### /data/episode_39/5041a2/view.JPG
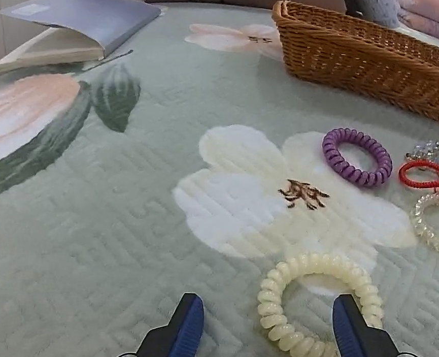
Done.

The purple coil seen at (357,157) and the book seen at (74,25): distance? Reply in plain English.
distance from the purple coil seen at (357,157) to the book seen at (74,25) is roughly 34.8 cm
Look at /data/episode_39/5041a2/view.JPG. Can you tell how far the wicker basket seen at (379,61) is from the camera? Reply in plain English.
Measured from the camera, the wicker basket seen at (379,61) is 25.7 cm away.
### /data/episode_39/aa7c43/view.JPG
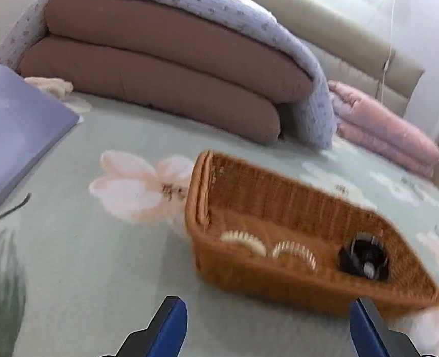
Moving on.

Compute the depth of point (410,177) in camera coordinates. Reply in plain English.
In this image, the depth of point (410,177) is roughly 123.2 cm.
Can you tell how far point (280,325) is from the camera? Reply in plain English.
The camera is separated from point (280,325) by 24.9 cm.
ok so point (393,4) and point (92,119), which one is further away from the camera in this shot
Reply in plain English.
Between point (393,4) and point (92,119), the object deeper in the scene is point (393,4).
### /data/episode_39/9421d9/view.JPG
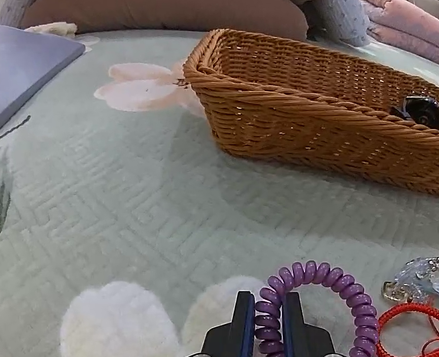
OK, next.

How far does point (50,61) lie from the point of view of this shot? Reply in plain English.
As far as I can tell, point (50,61) is 34.7 cm from the camera.
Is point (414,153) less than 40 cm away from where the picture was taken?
Yes.
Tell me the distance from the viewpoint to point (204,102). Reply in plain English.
Point (204,102) lies at roughly 19.2 cm from the camera.
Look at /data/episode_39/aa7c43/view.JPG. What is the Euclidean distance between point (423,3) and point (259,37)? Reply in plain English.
The 3D distance between point (423,3) and point (259,37) comes to 192.6 cm.
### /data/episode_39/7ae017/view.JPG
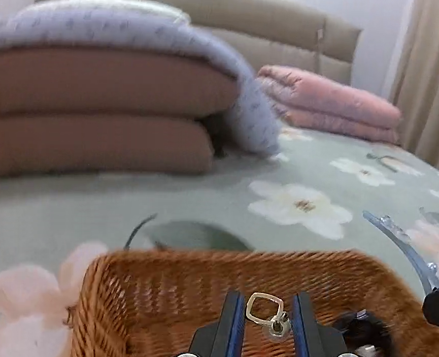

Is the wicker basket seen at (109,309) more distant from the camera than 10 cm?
Yes.
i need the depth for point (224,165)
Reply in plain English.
In camera coordinates, point (224,165) has a depth of 67.2 cm.
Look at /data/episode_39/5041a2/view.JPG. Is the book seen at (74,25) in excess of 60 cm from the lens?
No.
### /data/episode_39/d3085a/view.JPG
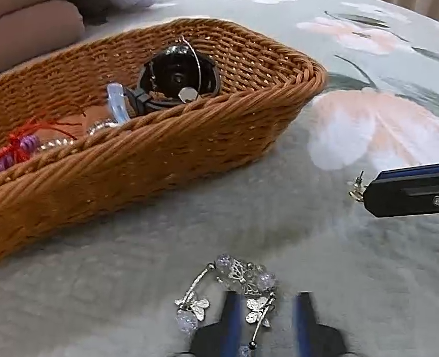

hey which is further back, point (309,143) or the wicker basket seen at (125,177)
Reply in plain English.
From the camera's viewpoint, the farther of point (309,143) and the wicker basket seen at (125,177) is point (309,143).
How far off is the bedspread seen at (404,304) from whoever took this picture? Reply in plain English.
The camera depth at the bedspread seen at (404,304) is 12.4 cm.
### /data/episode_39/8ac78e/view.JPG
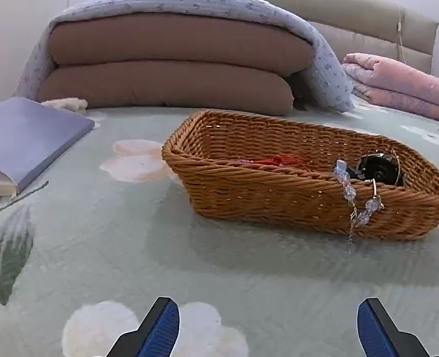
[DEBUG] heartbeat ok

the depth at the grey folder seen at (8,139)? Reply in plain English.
Measured from the camera, the grey folder seen at (8,139) is 36.0 cm away.
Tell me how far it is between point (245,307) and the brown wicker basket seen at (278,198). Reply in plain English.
Measured point to point, point (245,307) and the brown wicker basket seen at (278,198) are 9.7 cm apart.
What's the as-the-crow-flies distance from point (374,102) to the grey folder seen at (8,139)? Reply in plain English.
In the real scene, point (374,102) and the grey folder seen at (8,139) are separated by 130.7 cm, point to point.
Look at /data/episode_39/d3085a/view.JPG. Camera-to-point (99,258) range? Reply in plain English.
The camera sees point (99,258) at a depth of 15.6 cm.
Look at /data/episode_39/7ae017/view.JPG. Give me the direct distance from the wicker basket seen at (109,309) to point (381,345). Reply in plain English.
Between the wicker basket seen at (109,309) and point (381,345), the distance is 22.9 cm.
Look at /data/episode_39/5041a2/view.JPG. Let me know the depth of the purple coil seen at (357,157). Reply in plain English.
Measured from the camera, the purple coil seen at (357,157) is 21.2 cm away.
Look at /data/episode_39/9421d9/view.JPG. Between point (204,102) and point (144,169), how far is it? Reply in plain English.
Straight-line distance, point (144,169) to point (204,102): 5.9 cm.
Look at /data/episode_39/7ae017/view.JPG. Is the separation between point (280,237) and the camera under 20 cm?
No.
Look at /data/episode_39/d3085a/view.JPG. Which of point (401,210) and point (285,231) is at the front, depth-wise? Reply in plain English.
Of point (285,231) and point (401,210), the one nearer the lens is point (401,210).
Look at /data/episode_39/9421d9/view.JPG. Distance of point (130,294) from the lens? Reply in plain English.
The distance between the camera and point (130,294) comes out to 13.4 cm.
